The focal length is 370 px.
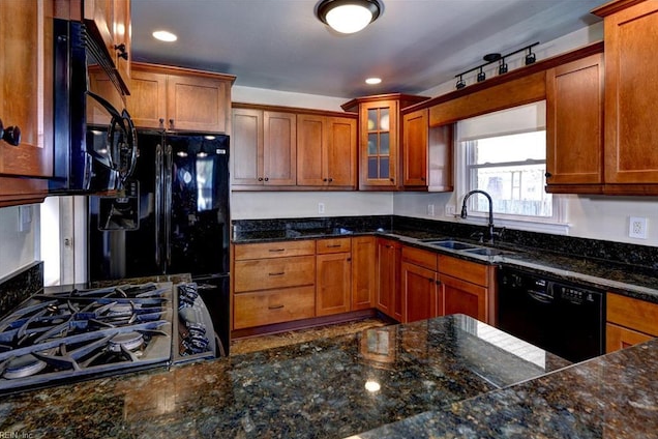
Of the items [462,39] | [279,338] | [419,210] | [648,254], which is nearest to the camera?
[648,254]

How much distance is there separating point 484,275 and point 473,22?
1685 millimetres

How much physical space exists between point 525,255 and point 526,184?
726mm

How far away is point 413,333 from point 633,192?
165 cm

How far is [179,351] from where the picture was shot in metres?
1.01

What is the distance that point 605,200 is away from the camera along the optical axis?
2436 mm

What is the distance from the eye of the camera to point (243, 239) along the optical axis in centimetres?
341

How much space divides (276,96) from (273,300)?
7.14ft

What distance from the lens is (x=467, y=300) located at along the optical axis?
264cm

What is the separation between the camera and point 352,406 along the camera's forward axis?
69cm

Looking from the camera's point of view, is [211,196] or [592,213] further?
[211,196]

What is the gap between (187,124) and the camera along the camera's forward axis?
3089 millimetres

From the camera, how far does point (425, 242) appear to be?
3226 millimetres

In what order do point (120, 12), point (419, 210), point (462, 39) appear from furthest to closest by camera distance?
point (419, 210) > point (462, 39) > point (120, 12)

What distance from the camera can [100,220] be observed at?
2709 millimetres

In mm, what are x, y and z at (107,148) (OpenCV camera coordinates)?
(-615, -196, 1030)

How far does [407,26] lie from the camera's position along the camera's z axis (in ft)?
8.27

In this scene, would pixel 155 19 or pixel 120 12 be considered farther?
pixel 155 19

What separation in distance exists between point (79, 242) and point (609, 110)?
141 inches

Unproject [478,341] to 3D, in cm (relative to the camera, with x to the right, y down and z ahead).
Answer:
(42, 34, 104)

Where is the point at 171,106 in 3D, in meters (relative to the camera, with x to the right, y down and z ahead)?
(-1.29, -0.93, 3.04)

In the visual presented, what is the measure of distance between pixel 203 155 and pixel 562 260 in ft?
8.84

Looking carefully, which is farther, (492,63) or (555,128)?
(492,63)
